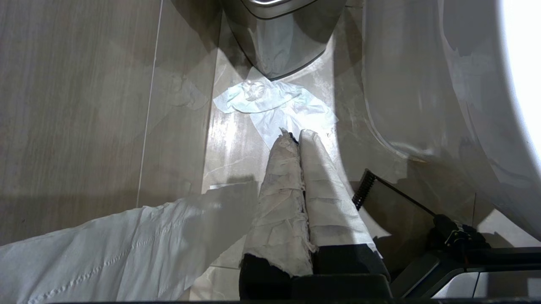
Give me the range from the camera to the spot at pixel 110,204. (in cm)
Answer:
roughly 28cm
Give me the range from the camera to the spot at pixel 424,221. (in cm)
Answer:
roughly 60cm
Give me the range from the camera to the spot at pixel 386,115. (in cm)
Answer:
roughly 56cm
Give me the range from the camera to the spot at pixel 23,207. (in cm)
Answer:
roughly 18cm
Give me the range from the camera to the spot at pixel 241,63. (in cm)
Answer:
roughly 62cm
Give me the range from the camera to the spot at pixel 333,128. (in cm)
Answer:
roughly 62cm
